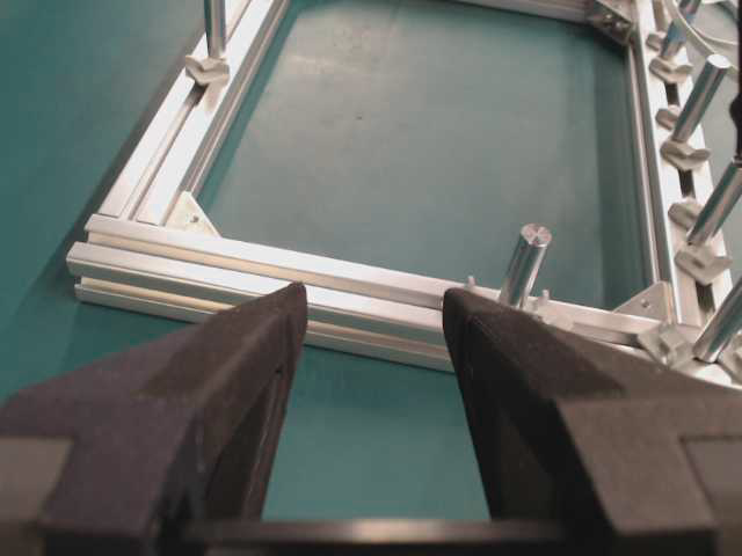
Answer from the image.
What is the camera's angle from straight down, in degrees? About 41°.
